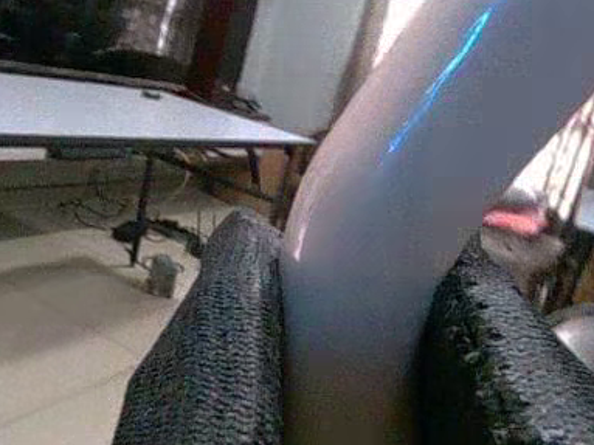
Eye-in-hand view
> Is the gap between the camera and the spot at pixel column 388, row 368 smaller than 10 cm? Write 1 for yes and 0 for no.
1
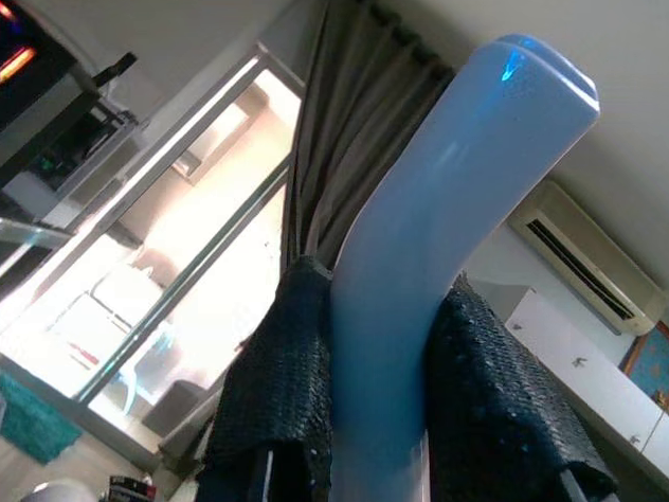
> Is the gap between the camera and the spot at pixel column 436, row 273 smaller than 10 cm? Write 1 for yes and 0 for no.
1
